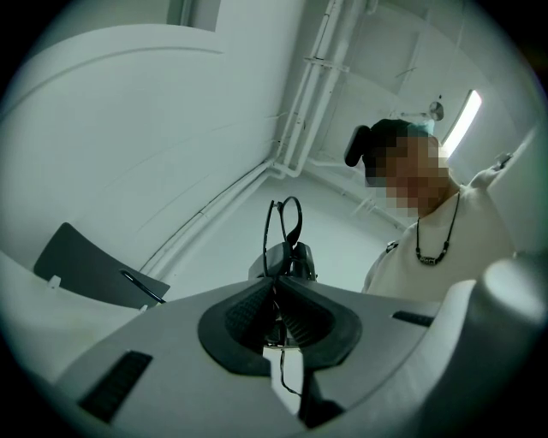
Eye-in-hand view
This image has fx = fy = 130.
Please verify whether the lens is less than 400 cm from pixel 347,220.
yes

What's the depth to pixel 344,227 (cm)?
168.7

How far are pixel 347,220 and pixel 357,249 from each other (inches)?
18.3

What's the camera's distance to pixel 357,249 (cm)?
152.7

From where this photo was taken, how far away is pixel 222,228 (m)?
1.189

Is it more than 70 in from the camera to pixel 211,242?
no

